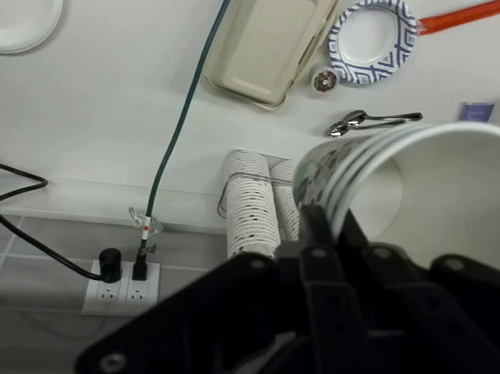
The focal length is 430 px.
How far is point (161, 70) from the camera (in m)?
0.78
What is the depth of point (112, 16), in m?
0.71
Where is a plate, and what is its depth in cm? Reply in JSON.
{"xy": [374, 31], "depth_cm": 75.5}
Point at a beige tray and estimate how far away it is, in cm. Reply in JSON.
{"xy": [281, 8], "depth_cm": 65.2}
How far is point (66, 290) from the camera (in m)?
0.71
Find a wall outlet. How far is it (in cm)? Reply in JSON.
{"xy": [124, 298], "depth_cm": 71.9}
